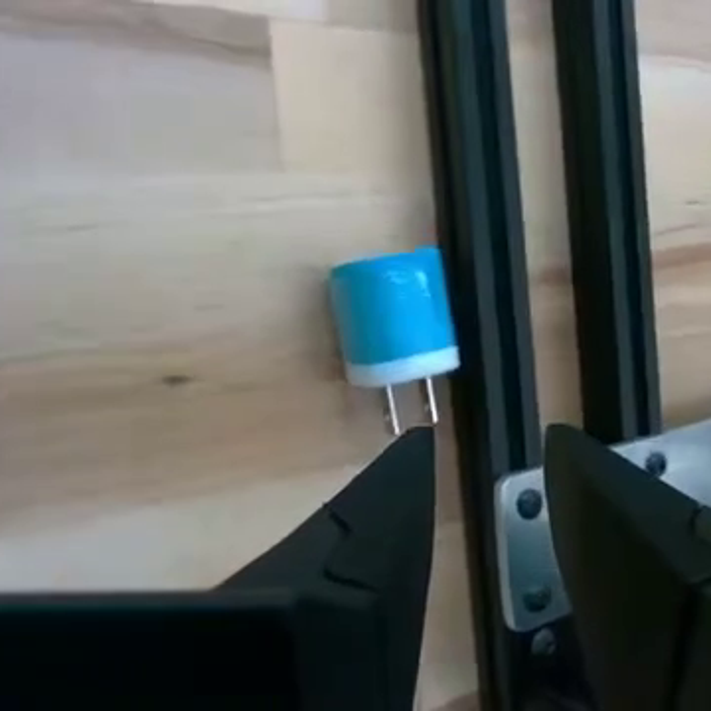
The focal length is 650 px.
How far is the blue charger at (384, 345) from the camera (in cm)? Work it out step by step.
True size ≈ 3.3 cm
Endpoints: (343, 353), (453, 332)
Apparent size = √((453 − 343)² + (353 − 332)²) = 112 px
Depth = focal length × true size / apparent size = 650 × 3.3 / 112 = 19.2 cm
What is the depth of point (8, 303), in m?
0.164
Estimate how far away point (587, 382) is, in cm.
23.9
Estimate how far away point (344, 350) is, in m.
0.192
